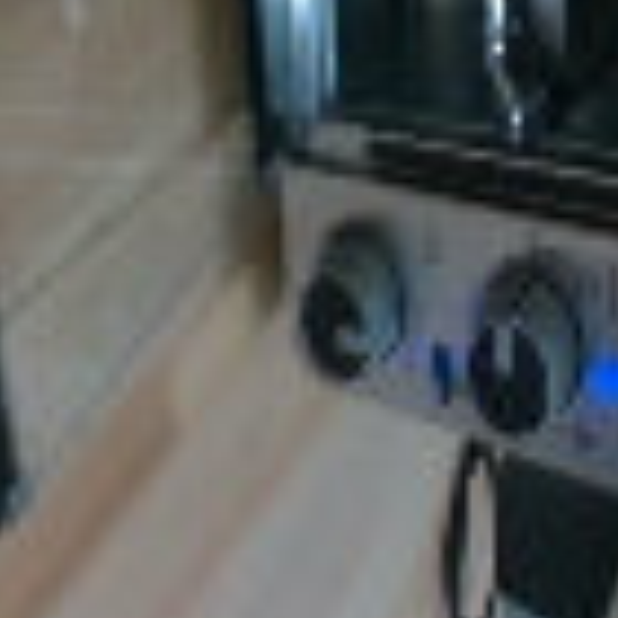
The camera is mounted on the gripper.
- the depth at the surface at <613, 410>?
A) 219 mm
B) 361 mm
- B
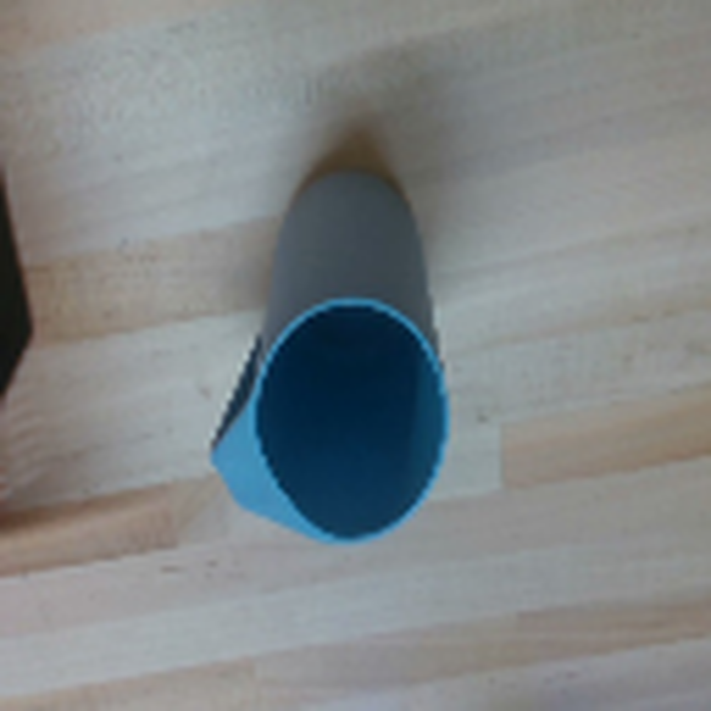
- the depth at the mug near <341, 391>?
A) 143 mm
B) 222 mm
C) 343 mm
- C
